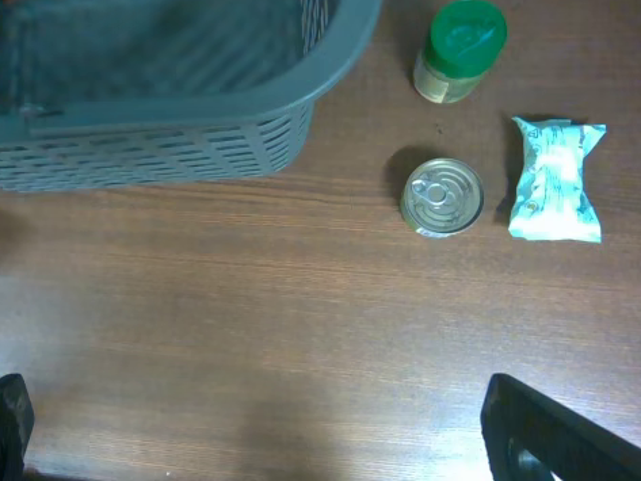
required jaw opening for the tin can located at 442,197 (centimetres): 8
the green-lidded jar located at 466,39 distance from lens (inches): 15
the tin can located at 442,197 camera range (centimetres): 43
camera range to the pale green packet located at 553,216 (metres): 0.42
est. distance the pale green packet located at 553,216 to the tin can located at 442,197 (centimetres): 10
